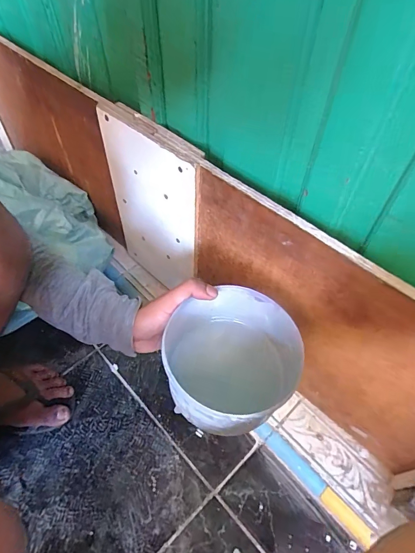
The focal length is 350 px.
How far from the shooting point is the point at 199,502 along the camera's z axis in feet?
1.624

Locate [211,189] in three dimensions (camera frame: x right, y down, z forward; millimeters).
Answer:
(5, -102, 413)

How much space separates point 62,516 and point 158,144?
20.19 inches

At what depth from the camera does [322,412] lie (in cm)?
54.6

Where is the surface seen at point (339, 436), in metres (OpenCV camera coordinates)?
(0.200, 0.242, 0.531)

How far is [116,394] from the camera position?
0.584 meters

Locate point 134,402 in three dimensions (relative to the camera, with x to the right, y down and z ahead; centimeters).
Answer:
(-12.0, 20.7, 57.7)

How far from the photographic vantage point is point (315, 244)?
343 millimetres

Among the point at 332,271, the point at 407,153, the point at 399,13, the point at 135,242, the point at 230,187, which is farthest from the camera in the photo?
the point at 135,242

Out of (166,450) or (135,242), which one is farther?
(135,242)

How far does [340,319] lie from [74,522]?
44.7 centimetres

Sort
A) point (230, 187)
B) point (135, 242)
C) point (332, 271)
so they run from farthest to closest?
point (135, 242), point (230, 187), point (332, 271)

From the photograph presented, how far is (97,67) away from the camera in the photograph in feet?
1.764

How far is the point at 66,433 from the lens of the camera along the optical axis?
1.785 ft

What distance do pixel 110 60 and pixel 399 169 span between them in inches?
17.04

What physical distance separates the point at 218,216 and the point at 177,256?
149mm

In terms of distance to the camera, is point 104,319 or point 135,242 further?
point 135,242

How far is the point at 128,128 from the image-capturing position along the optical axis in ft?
1.470

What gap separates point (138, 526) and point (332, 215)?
0.476m

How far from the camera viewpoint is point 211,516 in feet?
1.595

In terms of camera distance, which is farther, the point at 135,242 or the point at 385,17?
the point at 135,242

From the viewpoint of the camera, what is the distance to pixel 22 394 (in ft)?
1.786

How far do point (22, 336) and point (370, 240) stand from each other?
0.607m
